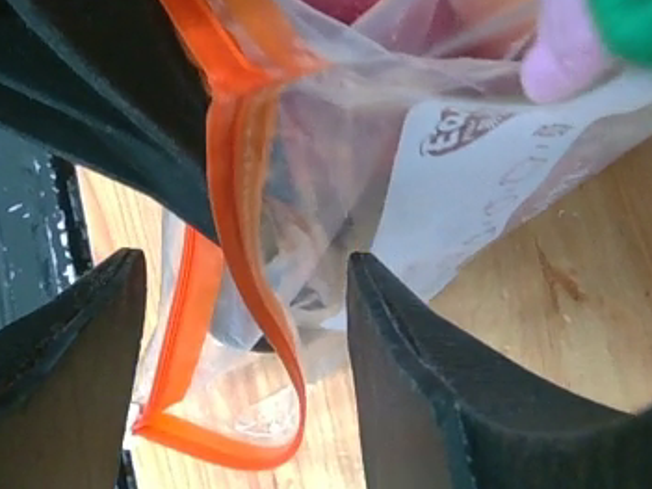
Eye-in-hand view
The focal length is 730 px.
> I want to know how far the hanging orange zip strip seen at 236,171 is from the camera. (in millimeters) Digits only.
114
